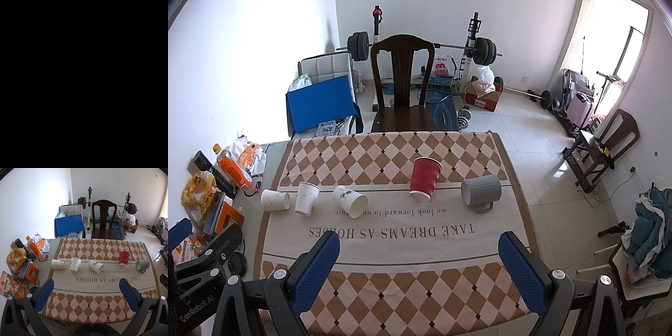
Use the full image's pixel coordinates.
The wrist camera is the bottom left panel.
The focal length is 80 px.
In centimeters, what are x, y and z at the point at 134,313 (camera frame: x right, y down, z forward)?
(34.3, 41.4, 33.0)

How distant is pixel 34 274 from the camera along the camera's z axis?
1.648 feet

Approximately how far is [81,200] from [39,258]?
168.5 cm

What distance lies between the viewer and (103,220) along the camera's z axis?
1316 mm

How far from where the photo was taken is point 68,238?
0.791 metres

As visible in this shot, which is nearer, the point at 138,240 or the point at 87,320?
the point at 87,320

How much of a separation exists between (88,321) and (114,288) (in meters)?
0.286

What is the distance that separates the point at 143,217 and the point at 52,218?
2.896m

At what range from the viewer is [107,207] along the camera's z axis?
1.146 metres

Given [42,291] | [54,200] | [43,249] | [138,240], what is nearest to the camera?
[42,291]

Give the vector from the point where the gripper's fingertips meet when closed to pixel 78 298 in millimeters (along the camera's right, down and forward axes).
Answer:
(-39, 253, 316)

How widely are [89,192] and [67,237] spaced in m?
1.370

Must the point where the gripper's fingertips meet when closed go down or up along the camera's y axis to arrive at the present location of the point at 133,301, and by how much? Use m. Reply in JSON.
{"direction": "down", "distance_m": 0.017}

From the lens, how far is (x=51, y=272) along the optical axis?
0.565 metres

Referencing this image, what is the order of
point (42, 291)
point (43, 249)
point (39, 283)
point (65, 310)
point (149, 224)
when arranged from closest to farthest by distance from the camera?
point (42, 291)
point (65, 310)
point (39, 283)
point (43, 249)
point (149, 224)

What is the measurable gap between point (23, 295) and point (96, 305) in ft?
1.803

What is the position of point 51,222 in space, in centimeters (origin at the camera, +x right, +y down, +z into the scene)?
(-48.8, -44.2, 107.1)

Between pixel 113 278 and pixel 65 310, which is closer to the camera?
pixel 65 310

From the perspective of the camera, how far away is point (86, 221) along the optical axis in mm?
2435

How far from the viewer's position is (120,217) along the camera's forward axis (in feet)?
6.540

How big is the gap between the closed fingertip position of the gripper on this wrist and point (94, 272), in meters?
0.449

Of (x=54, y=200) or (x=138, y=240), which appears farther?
(x=138, y=240)

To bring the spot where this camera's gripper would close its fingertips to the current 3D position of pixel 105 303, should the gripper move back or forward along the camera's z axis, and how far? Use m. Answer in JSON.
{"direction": "forward", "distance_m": 0.282}

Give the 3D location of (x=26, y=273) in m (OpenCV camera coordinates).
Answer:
(-0.394, 0.146, 0.427)

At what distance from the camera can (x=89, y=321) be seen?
339 mm

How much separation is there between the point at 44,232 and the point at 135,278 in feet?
3.583

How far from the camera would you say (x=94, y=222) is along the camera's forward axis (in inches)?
54.34
